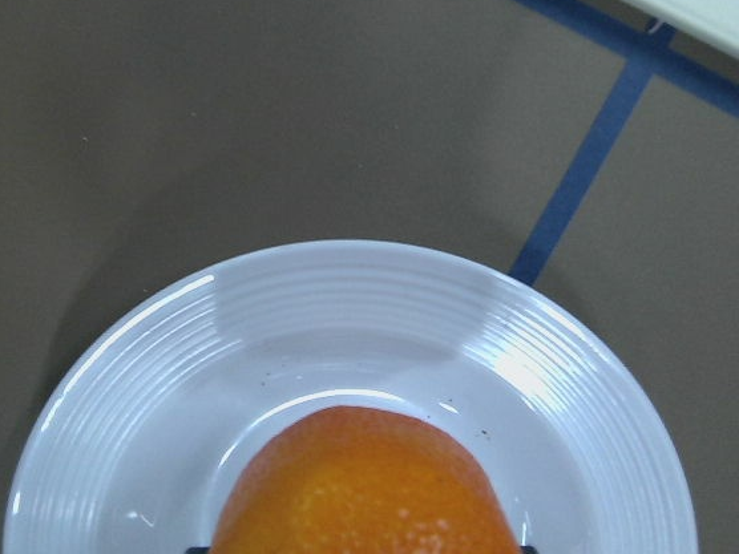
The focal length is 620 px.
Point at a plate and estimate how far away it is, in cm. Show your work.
Location: (274, 335)
Edges: (51, 397), (646, 397)
Apparent size = 646 - 51 = 595 px
Physical size ≈ 19.4 cm
Distance = focal length · physical size / apparent size = 620 · 19.4 / 595 = 20.2 cm
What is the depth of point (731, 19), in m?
0.198
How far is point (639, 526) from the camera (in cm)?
20.2
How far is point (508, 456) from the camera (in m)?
0.207
